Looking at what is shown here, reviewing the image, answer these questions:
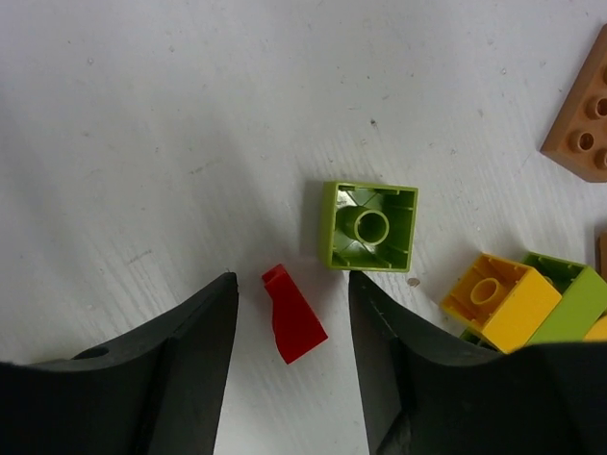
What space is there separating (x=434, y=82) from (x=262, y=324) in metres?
0.123

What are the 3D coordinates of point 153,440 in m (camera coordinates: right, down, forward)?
(-0.027, 0.038, 0.068)

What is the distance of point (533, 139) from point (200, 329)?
6.33 inches

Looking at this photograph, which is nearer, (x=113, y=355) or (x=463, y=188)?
(x=113, y=355)

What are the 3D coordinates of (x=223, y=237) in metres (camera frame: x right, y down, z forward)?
(-0.031, 0.004, 0.150)

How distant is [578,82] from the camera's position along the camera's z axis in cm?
16.5

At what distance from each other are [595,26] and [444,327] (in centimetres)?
14.9

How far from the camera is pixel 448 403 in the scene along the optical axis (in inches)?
1.98

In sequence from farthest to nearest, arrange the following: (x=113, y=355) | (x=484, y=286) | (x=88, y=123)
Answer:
(x=484, y=286) > (x=88, y=123) > (x=113, y=355)

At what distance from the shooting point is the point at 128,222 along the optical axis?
14.4 centimetres

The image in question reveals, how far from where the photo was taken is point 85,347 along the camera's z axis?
0.146m

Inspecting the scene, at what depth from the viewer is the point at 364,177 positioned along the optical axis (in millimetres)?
157

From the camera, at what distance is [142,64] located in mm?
138

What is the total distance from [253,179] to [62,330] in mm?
93

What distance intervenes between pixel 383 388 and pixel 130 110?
0.126 meters

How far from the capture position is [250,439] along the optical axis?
162mm

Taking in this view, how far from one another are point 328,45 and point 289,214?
0.068 m

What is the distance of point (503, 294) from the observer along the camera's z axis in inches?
5.80

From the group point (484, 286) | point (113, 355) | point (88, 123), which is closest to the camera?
point (113, 355)

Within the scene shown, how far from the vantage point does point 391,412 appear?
2.97 inches

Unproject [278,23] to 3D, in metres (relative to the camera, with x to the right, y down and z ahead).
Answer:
(-0.009, -0.077, 0.144)

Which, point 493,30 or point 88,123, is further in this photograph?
point 493,30
